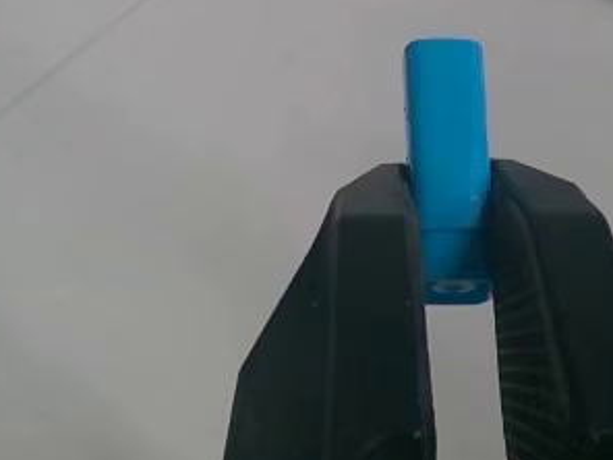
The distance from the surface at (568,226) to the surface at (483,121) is 2.6cm.
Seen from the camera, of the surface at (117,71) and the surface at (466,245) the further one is the surface at (117,71).
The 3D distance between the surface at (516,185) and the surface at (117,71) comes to 23.5cm.
